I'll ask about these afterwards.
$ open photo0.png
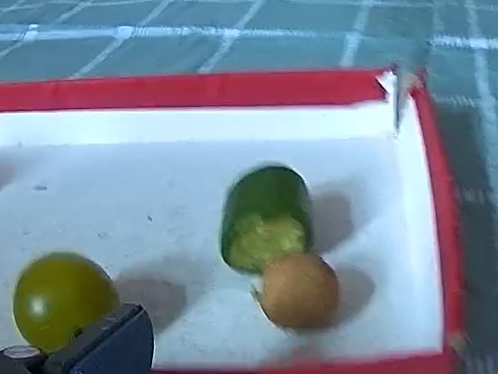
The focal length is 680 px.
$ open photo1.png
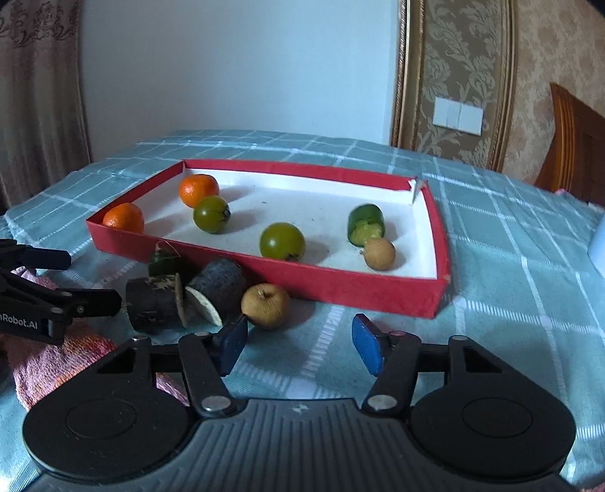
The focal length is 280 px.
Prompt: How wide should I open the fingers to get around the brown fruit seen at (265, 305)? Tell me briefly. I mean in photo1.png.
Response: The brown fruit seen at (265, 305) is roughly 2.9 centimetres across.

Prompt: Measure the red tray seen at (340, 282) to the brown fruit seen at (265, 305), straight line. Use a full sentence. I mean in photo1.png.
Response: From the red tray seen at (340, 282) to the brown fruit seen at (265, 305) it is 4.8 centimetres.

